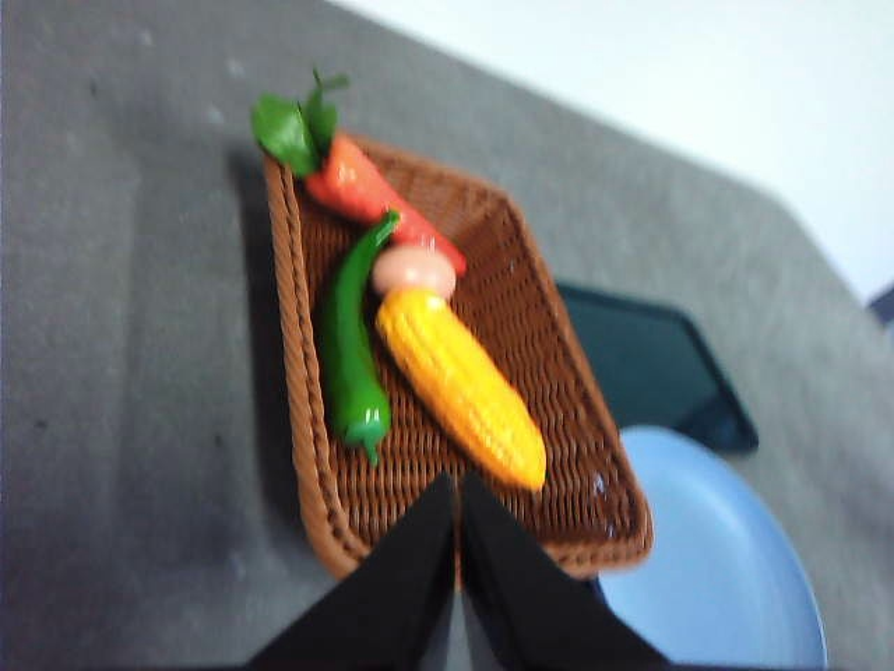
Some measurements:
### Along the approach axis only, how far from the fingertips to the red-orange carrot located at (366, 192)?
30.4 centimetres

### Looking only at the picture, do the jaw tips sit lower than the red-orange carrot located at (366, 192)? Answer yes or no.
yes

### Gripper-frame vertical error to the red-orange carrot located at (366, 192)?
up: 1.6 centimetres

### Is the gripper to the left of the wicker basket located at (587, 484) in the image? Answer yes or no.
yes

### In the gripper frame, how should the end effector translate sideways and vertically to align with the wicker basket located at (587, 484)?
right: 7.5 centimetres; down: 14.0 centimetres

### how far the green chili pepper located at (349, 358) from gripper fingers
22.2 centimetres

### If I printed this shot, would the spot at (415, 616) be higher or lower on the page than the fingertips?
lower

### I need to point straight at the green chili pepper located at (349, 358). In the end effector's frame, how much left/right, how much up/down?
left: 5.8 centimetres; down: 5.8 centimetres

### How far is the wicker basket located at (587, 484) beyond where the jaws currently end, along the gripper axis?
21.2 centimetres

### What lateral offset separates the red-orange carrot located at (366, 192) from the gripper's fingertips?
left: 5.9 centimetres

